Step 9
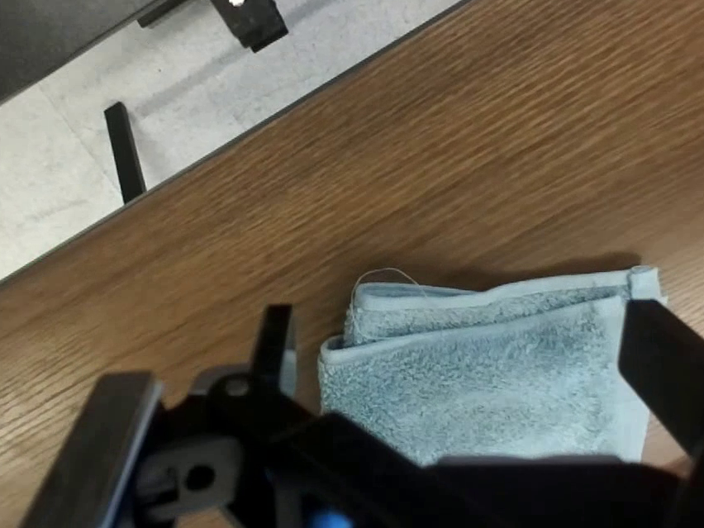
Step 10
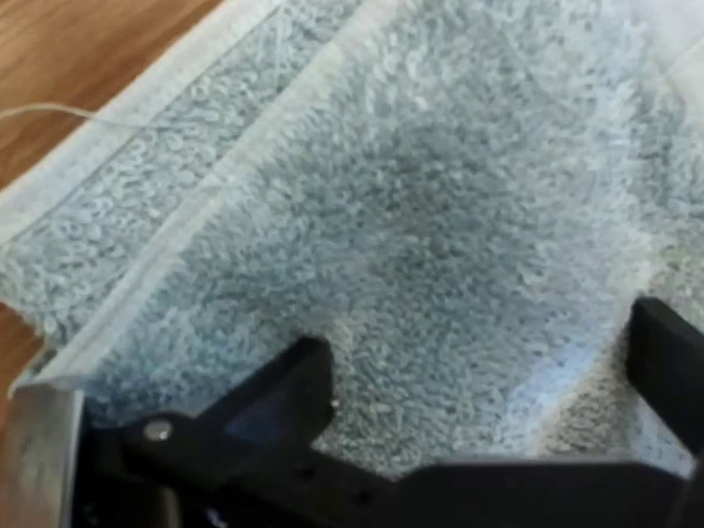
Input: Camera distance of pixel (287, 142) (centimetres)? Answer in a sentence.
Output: The camera is 13.7 centimetres from pixel (287, 142).
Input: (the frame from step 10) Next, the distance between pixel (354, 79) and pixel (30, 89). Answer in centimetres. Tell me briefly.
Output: roughly 6.8 centimetres
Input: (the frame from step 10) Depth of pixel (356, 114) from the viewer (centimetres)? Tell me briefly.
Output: Somewhere near 13.8 centimetres.
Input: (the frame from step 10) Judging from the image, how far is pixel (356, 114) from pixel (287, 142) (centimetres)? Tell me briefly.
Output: Approximately 1.7 centimetres.
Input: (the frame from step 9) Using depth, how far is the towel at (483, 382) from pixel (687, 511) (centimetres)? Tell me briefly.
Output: Approximately 23.0 centimetres.
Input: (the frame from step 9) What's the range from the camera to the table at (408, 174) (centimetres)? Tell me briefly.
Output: 28.0 centimetres.
